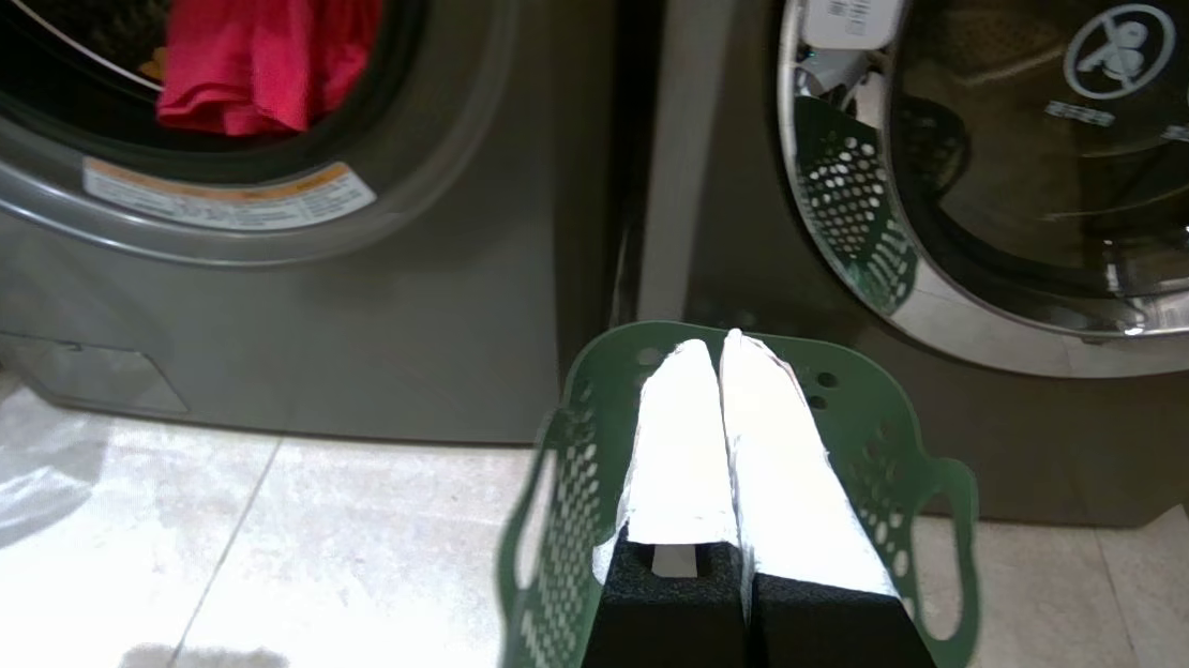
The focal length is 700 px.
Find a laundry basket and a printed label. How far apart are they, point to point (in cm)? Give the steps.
Laundry basket: pixel (892, 477), depth ~ 55.0 cm
Printed label: pixel (316, 199), depth ~ 58.5 cm
Offset across the image ~ 52.9 cm
Depth offset = 58.5 - 55.0 = 3.5 cm
Distance = sqrt(offset across the image**2 + depth offset**2) = sqrt(52.9**2 + 3.5**2) = 53.0 cm
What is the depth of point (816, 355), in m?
0.582
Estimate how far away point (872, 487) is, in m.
0.584
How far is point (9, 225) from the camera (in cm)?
58.2
